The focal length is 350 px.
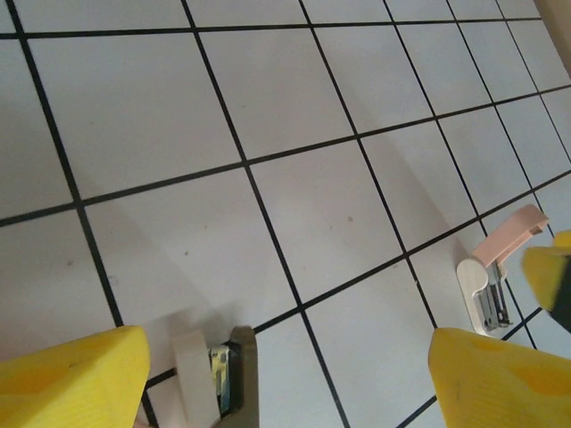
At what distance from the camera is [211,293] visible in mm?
203

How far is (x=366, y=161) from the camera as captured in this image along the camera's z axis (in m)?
0.279

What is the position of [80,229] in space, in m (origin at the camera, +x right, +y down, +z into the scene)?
(-0.106, 0.007, 0.183)

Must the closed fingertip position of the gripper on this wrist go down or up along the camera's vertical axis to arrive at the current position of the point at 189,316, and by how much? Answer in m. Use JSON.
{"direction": "down", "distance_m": 0.022}

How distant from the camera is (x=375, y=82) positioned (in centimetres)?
30.4

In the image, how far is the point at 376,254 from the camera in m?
0.260

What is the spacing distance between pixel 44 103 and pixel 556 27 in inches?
25.63

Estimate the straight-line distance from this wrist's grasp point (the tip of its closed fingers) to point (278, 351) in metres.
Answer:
0.127

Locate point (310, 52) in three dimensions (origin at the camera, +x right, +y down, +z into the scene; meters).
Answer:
(0.022, -0.131, 0.281)

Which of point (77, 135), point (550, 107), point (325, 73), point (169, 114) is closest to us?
point (77, 135)

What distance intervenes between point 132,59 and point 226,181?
9.5 centimetres

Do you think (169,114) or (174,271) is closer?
(174,271)

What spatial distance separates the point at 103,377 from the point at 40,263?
12.9cm

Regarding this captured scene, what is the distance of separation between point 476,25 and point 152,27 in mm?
364

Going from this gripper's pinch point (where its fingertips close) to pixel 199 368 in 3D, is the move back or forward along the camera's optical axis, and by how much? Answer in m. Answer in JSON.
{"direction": "forward", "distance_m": 0.075}

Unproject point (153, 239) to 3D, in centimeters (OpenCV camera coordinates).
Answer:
(-7.3, 1.3, 19.7)

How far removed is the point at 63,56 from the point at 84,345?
0.189 m

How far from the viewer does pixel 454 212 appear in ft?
1.007

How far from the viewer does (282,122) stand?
253 mm

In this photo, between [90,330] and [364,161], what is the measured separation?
0.214m

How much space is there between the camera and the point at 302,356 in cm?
21.7

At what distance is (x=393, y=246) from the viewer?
0.882 feet

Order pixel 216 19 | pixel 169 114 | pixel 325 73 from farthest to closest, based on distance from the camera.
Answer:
pixel 325 73 > pixel 216 19 > pixel 169 114

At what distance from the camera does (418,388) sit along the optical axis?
0.247m

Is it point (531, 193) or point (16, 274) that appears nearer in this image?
point (16, 274)

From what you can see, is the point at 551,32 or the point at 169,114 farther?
the point at 551,32

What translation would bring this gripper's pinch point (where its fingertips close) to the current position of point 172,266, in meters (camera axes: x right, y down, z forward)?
(-0.064, -0.006, 0.104)
